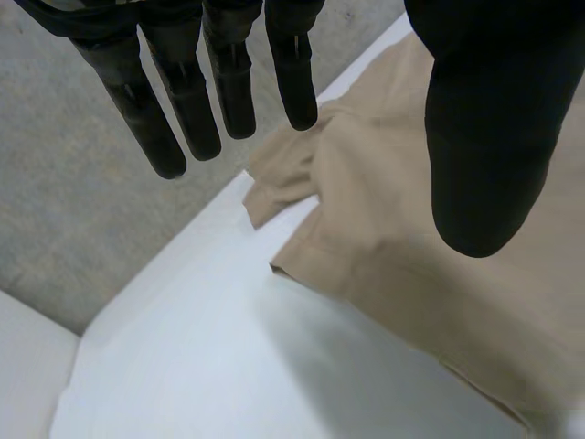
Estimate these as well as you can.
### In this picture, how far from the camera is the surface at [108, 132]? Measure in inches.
The surface at [108, 132] sits about 23 in away.

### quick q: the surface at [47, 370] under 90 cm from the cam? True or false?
true

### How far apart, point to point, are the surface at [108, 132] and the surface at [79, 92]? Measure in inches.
approx 3 in

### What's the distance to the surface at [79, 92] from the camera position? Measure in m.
0.56 m or so.

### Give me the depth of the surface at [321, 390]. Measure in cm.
Somewhere near 23 cm.

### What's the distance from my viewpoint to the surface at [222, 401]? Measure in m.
0.29 m from the camera.

